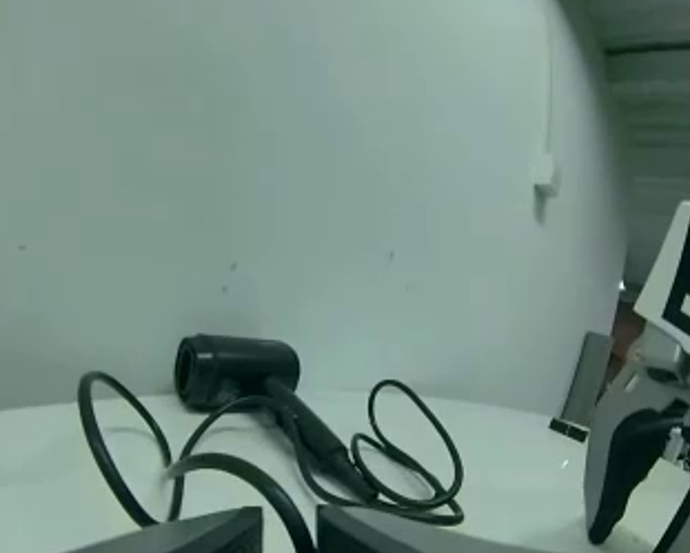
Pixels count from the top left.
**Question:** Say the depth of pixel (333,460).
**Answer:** Roughly 8.7 in from the viewpoint.

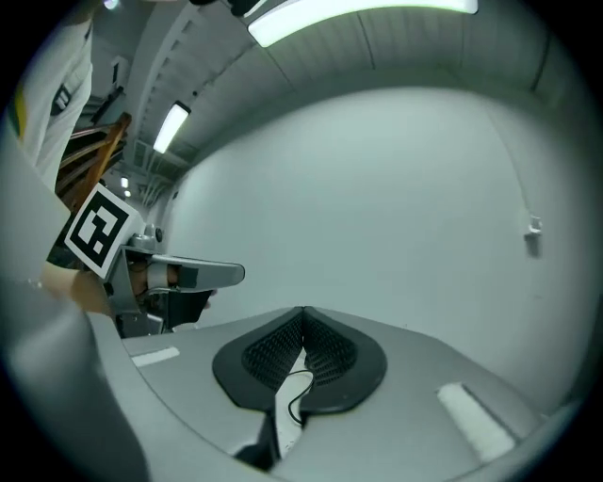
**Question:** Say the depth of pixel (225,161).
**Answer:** Roughly 45.2 in from the viewpoint.

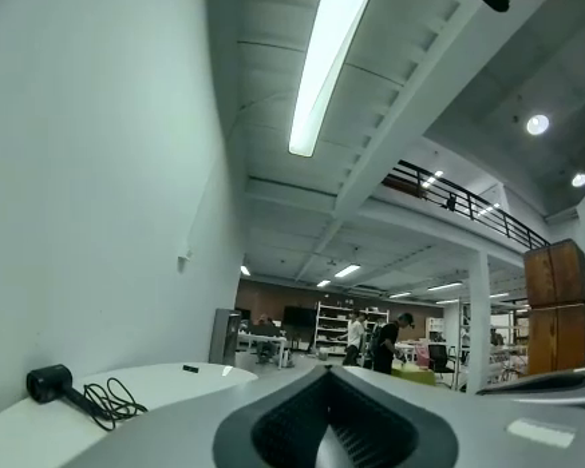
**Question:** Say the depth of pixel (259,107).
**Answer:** Roughly 62.6 in from the viewpoint.

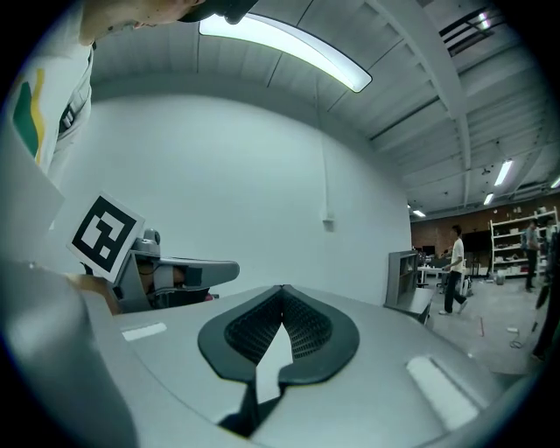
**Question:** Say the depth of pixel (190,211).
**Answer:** Roughly 24.8 in from the viewpoint.

